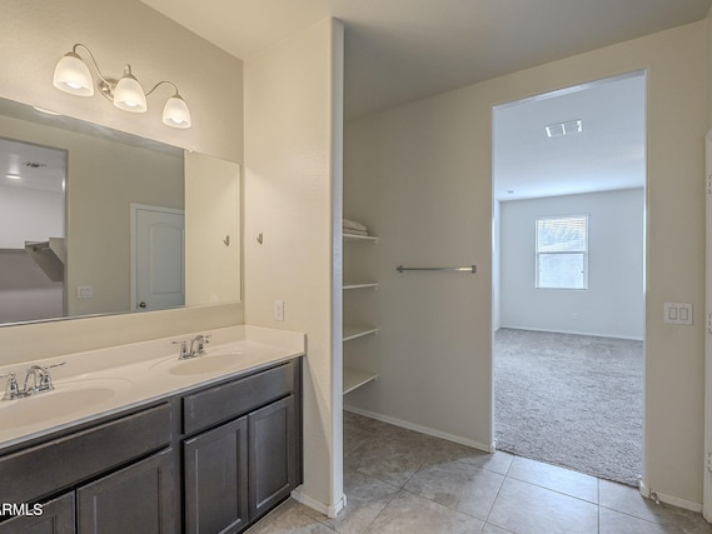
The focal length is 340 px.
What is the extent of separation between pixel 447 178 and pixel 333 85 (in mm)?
1174

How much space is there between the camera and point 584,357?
197 inches

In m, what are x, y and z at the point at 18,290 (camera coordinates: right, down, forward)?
(-1.40, 0.10, 1.41)

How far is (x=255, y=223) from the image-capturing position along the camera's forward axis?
2.17 m

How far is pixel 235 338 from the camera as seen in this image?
2178 mm

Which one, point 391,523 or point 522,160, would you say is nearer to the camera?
point 391,523

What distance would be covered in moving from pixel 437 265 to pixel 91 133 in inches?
88.9

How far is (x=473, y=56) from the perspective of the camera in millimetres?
2179

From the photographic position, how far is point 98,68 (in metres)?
1.60

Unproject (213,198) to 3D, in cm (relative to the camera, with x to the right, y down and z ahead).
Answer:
(-89, -43, 212)

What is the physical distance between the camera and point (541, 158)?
4319 mm

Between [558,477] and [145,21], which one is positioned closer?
[145,21]

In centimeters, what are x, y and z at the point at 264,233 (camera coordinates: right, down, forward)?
(-57, -21, 213)

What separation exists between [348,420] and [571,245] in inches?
227

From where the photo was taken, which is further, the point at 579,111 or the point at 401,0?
the point at 579,111

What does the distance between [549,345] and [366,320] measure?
4.16 m

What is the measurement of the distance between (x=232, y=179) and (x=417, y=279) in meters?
1.57

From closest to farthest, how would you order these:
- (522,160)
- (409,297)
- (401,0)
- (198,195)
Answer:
(401,0), (198,195), (409,297), (522,160)

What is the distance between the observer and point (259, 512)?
170 cm

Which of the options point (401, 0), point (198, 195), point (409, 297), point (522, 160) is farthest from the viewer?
point (522, 160)

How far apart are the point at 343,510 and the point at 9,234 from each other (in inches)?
80.9

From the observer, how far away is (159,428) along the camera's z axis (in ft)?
4.30

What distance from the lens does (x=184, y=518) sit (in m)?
1.39
